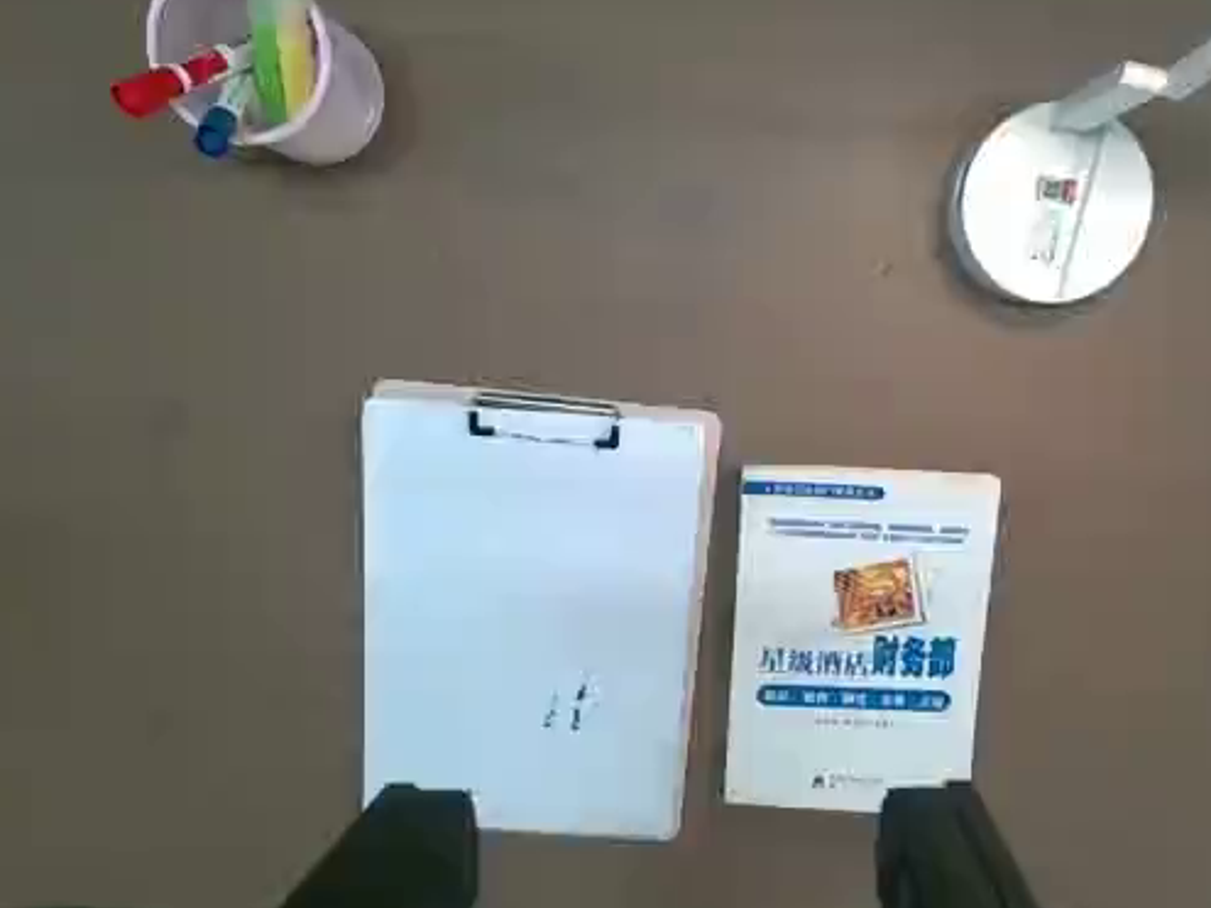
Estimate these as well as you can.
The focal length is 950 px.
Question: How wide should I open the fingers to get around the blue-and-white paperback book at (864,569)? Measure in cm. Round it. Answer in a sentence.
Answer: The blue-and-white paperback book at (864,569) is approximately 17 cm in width.

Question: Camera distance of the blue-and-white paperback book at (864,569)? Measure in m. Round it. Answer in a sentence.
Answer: The depth of the blue-and-white paperback book at (864,569) is 0.63 m.

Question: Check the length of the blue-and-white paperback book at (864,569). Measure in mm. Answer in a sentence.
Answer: From one end to the other, the blue-and-white paperback book at (864,569) is roughly 243 mm.

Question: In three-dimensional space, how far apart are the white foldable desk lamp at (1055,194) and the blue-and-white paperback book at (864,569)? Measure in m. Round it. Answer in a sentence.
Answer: A straight line from the white foldable desk lamp at (1055,194) to the blue-and-white paperback book at (864,569) would be 0.26 m long.

